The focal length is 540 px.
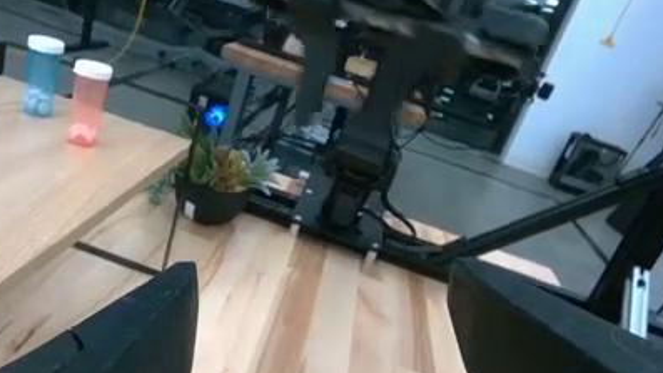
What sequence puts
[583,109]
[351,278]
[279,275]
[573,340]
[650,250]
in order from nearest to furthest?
[573,340] → [279,275] → [351,278] → [650,250] → [583,109]

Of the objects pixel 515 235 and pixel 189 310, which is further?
pixel 515 235

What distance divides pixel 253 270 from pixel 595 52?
4.395 meters

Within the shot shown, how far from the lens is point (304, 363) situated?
1.597ft

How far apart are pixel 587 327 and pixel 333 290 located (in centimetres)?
55.6

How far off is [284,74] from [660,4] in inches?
135.98

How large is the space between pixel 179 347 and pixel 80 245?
1.637 ft

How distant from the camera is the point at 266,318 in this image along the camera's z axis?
52.7cm

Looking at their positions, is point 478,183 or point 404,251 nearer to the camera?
point 404,251

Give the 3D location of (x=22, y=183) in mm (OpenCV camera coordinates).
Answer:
(-193, -2, 318)

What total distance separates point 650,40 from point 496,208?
1877 millimetres

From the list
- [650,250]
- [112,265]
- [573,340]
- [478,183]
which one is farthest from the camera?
[478,183]

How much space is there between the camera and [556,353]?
0.248 ft

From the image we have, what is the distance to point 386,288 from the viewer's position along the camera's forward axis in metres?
0.673

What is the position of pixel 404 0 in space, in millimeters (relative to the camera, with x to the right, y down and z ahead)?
(43, -111, 330)

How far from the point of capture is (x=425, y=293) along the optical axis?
2.278 ft

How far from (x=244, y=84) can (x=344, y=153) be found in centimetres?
146.7

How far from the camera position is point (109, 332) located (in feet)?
0.231

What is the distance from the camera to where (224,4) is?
3.674 meters

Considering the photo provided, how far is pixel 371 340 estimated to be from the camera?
559mm

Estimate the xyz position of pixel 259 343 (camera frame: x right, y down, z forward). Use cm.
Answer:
(-6.7, 14.4, 48.9)

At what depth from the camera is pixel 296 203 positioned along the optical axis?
769 mm

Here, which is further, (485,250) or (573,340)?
(485,250)
